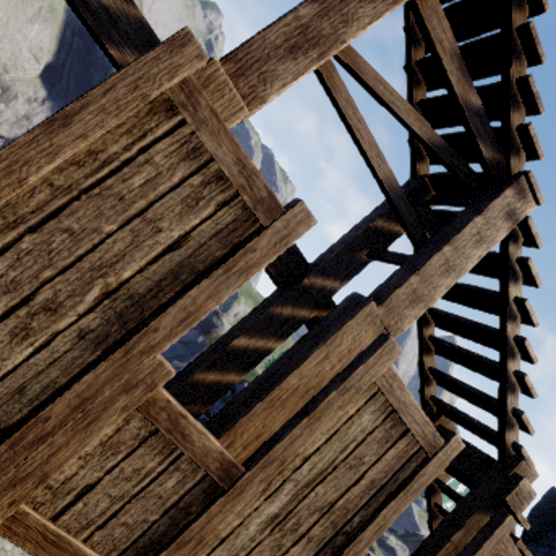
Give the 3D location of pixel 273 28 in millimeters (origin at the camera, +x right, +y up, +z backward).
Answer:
(3, 1547, -3455)

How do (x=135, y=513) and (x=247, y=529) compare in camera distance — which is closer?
(x=135, y=513)

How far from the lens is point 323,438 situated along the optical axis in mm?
3226

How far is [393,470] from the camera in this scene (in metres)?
3.47

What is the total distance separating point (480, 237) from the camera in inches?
169

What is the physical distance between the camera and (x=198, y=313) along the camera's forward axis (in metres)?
2.76

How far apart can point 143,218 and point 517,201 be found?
327 centimetres

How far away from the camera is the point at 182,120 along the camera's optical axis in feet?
8.74

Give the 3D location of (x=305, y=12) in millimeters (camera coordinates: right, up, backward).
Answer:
(209, 1686, -3510)

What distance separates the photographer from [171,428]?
285 cm

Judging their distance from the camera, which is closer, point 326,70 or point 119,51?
point 326,70

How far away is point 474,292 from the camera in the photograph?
5203mm

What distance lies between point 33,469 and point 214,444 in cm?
88

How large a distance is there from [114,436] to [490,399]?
3.94 m

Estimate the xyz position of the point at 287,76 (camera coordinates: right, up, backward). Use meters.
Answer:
(0.09, 1.29, -3.53)

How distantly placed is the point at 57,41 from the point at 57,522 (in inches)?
3691

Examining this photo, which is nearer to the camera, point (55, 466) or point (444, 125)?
point (55, 466)

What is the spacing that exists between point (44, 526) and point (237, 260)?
165 centimetres

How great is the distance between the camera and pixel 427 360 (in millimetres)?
6186

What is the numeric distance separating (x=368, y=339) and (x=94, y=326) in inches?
85.0

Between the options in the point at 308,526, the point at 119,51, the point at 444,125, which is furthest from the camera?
the point at 444,125

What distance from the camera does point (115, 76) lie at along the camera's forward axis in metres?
2.49

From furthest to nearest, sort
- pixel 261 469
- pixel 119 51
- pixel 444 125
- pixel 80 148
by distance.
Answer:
pixel 444 125, pixel 119 51, pixel 261 469, pixel 80 148
